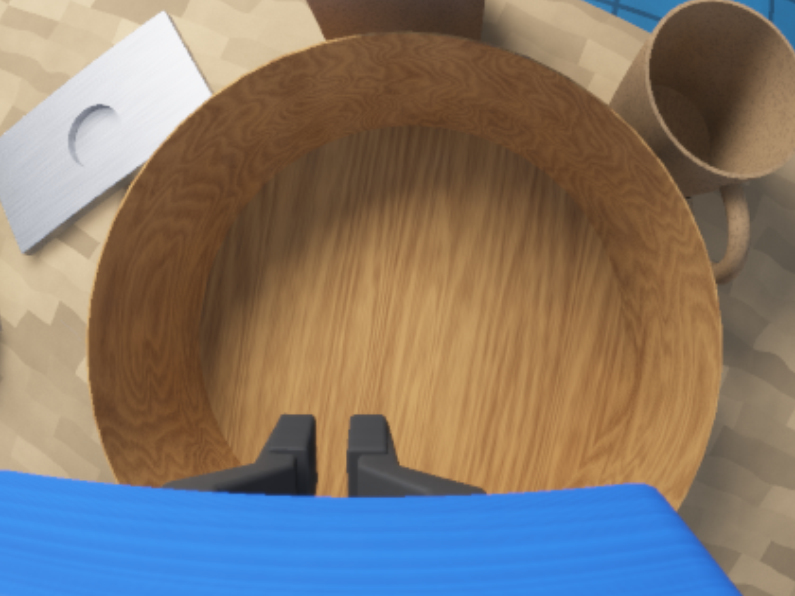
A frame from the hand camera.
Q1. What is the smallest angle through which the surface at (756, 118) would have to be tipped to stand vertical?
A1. approx. 3 degrees

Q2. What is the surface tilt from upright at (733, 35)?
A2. approx. 2 degrees

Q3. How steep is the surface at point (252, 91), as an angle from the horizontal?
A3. approx. 86 degrees

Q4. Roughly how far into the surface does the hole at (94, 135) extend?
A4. approx. 8 mm

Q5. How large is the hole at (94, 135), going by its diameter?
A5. approx. 39 mm

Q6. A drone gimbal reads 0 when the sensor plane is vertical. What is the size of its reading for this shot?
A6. approx. 86 degrees

